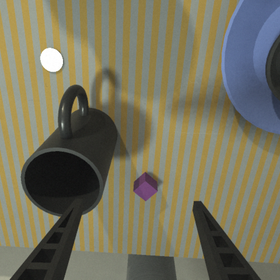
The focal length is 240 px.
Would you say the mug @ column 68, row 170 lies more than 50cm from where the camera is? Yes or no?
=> no
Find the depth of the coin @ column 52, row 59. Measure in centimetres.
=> 25.2cm
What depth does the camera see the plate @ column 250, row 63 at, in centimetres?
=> 24.7cm
